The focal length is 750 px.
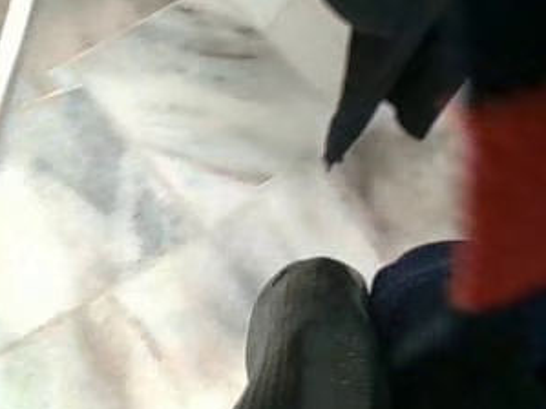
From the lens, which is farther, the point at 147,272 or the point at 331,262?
the point at 147,272

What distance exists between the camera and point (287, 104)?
1.07m

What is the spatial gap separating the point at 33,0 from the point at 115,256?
0.29 metres

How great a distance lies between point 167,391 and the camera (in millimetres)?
781

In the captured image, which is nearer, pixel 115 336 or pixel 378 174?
pixel 115 336

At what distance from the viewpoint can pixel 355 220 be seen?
0.98 meters

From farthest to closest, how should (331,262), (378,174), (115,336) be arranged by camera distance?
(378,174)
(115,336)
(331,262)

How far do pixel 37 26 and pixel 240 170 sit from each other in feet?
1.07

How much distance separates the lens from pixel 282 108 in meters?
1.06

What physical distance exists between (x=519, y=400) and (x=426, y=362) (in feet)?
0.03

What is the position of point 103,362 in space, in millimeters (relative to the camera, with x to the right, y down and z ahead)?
(-177, 166, 778)

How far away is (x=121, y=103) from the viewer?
0.97 m

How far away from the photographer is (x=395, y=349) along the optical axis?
7.5 cm

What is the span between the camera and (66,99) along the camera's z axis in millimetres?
949

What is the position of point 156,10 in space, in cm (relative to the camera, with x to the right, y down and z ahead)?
(-16.6, -27.9, 109.3)

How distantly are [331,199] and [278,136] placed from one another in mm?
118

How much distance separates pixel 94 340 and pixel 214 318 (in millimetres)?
135

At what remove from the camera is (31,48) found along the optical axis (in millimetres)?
977

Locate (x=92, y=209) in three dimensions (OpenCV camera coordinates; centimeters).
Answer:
(-20.8, 0.7, 87.4)

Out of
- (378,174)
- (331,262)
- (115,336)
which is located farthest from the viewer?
(378,174)

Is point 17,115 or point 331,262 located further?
point 17,115

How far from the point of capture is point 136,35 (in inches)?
41.39

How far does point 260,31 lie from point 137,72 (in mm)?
224
